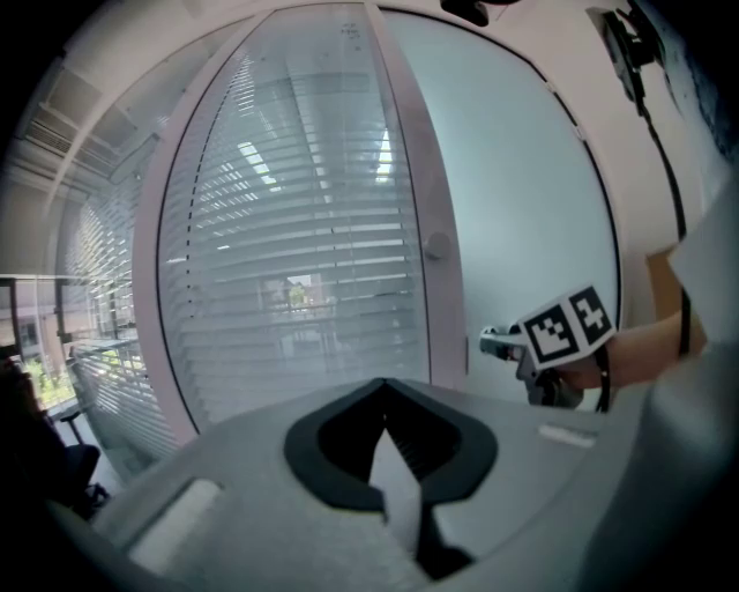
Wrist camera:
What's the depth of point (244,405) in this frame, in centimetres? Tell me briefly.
Roughly 18.1 cm from the viewpoint.
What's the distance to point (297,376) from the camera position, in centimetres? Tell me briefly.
19.1 cm.
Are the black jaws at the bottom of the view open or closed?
They look closed at the tips.
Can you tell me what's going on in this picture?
A wide fisheye view from a gripper shows a glass partition with blinds beside a frosted door, while an arm at the right holds a device with black-and-white square markers near the door.
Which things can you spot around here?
Black gripper jaws, glass panel, blinds, frosted door, marker cube, arm, cables, dark chair at left.
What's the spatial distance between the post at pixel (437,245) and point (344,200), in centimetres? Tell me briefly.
They're about 12.2 cm apart.
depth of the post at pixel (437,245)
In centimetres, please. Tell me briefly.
Roughly 19.5 cm from the viewpoint.
